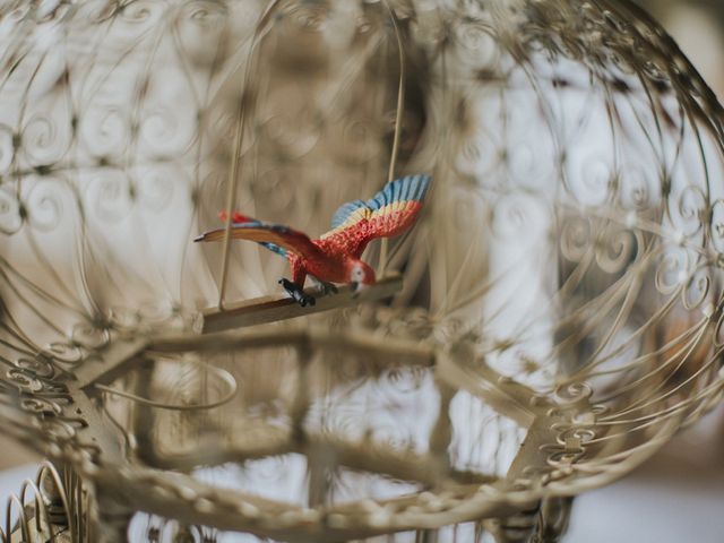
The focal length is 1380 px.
the wooden perch seen at (x=293, y=308) depth estimate:
58.6cm
3D dist point (x=548, y=456) to the parrot figurine seen at (x=338, y=240):
15.3cm
spatial distance point (x=33, y=16) to the wooden perch seen at (x=293, y=308):
19.9cm
the parrot figurine seen at (x=338, y=240) distance from lens:
58.2cm
point (x=560, y=416) camera range:
70.6cm
point (x=395, y=223) depth estimate:
57.8cm
straight-line distance point (x=395, y=223) to point (x=560, y=416):
18.2cm
point (x=548, y=456) camera distance:
64.5cm
